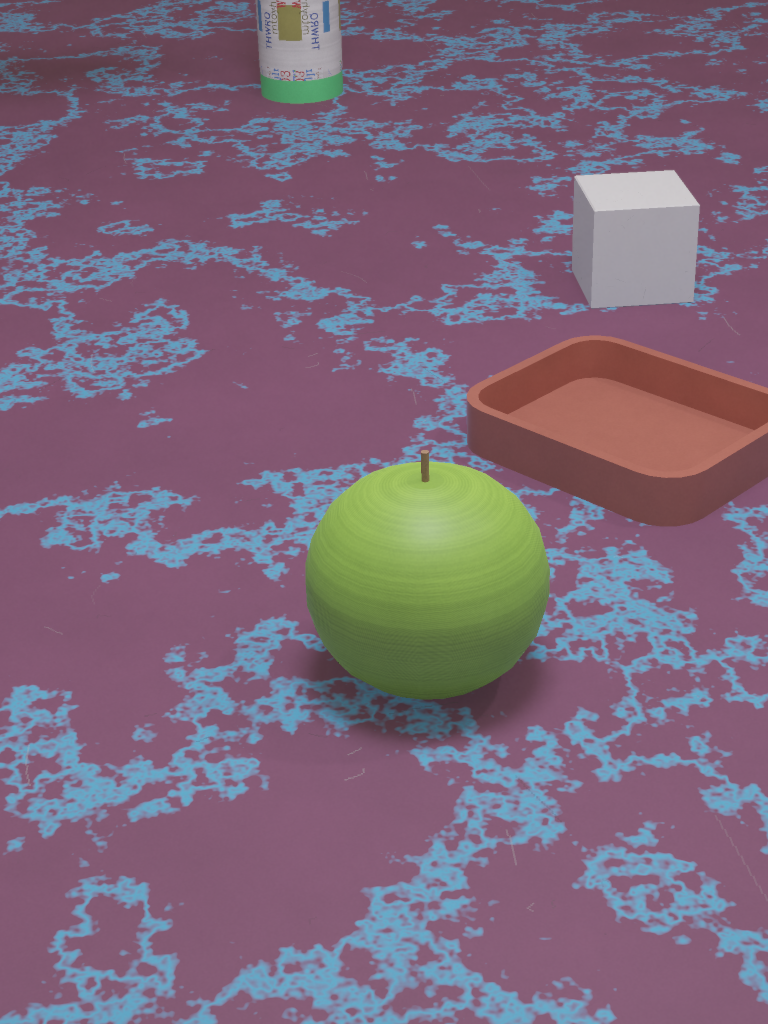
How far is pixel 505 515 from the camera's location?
537 millimetres

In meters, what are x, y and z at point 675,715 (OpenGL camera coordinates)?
(0.093, -0.065, -0.553)

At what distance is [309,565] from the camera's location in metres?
0.55

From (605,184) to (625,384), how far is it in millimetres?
135

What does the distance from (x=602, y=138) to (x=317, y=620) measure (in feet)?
1.99

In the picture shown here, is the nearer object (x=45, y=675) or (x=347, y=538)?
(x=347, y=538)

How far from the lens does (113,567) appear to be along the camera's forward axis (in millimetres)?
642

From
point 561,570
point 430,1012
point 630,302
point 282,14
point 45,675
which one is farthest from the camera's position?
point 282,14

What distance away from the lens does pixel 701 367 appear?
2.391ft

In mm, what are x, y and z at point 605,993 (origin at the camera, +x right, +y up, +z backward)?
(58, -125, -450)

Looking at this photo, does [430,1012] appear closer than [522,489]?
Yes

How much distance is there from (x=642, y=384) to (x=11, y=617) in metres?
0.29

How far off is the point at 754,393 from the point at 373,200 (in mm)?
340

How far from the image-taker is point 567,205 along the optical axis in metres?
0.97

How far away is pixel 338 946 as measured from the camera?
0.47 m

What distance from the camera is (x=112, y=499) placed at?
68.7 cm

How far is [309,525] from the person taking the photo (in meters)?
0.67

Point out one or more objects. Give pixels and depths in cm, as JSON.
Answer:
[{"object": "tray", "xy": [625, 423], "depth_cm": 72.5}]
